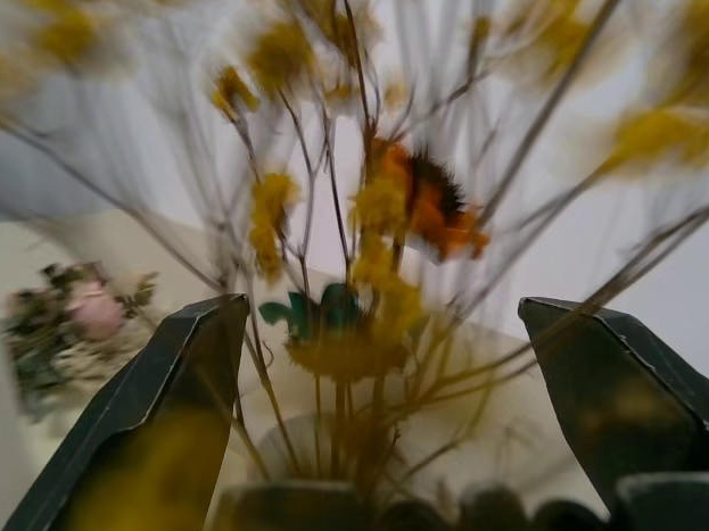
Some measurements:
Operator: Estimate depth: point (586, 456).
Robot: 8.2 centimeters or so.
Operator: Estimate depth: the pink rose bouquet at (73, 318).
Robot: 37.1 centimeters or so.
Operator: Estimate depth: point (52, 431).
Robot: 31.0 centimeters or so.
Operator: Estimate depth: point (433, 461).
Robot: 33.9 centimeters or so.
Operator: Estimate depth: point (24, 347).
Robot: 34.9 centimeters or so.
